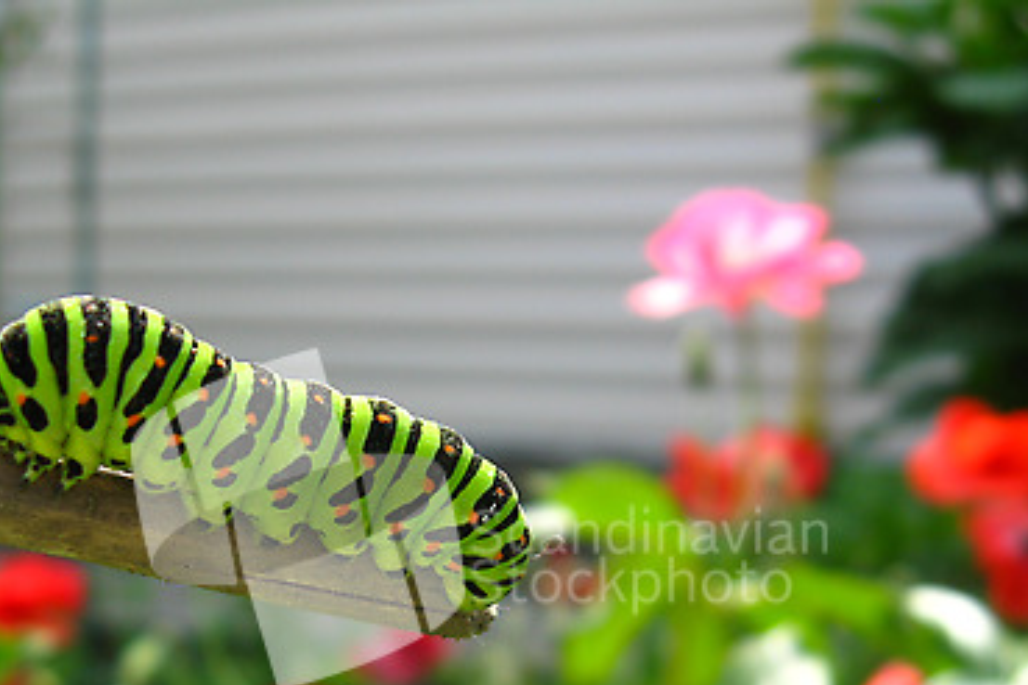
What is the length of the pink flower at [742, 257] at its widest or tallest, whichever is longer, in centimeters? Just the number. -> 6.1
